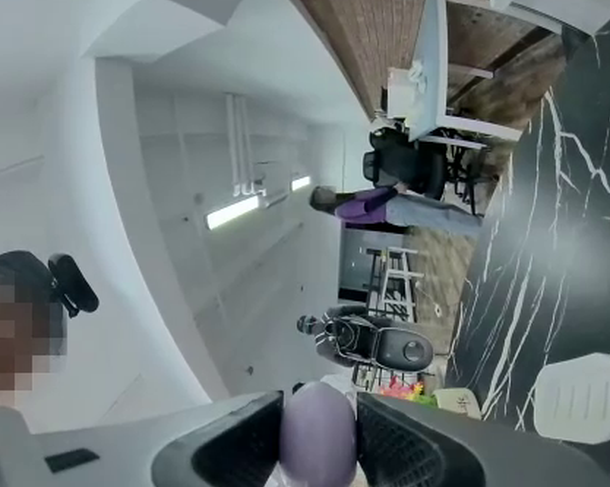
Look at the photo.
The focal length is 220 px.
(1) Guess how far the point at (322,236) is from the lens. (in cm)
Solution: Approximately 647.6 centimetres.
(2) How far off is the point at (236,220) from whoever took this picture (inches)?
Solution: Maybe 148.0 inches.
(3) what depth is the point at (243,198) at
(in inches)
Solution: The camera is 125.2 inches from the point at (243,198).
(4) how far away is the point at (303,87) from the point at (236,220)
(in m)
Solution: 2.265 metres or so.
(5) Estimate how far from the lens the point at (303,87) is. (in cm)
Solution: 244.0 centimetres from the camera.
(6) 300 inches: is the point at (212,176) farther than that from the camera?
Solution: no
